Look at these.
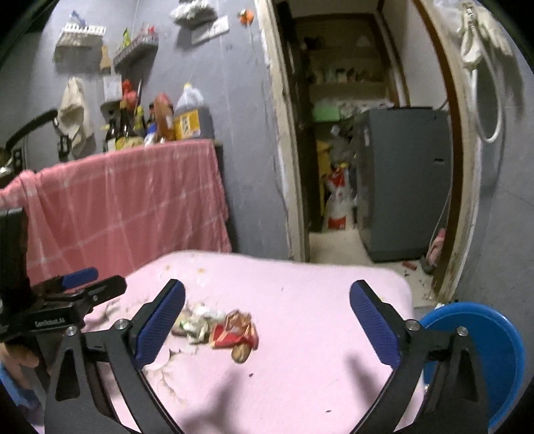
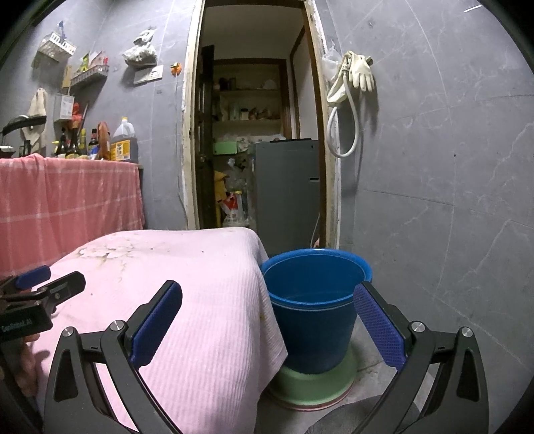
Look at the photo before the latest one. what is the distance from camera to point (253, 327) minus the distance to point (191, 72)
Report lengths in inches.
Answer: -17.1 in.
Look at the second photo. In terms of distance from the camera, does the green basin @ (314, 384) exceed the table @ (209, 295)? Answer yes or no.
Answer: Yes.
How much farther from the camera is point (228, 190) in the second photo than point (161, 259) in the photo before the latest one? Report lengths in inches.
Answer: 60.8 in.
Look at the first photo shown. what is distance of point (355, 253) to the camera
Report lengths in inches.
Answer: 47.8 in.
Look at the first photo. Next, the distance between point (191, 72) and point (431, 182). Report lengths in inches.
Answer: 48.7 in.
